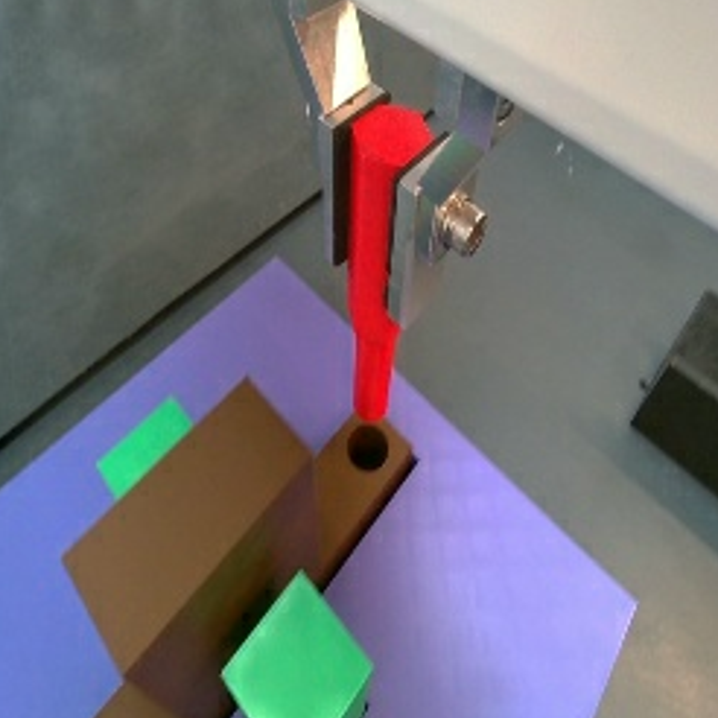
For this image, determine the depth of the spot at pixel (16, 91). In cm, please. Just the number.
27.3

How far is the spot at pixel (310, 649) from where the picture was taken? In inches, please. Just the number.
5.0

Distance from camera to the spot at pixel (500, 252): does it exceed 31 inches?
no

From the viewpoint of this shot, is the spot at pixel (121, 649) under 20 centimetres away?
yes

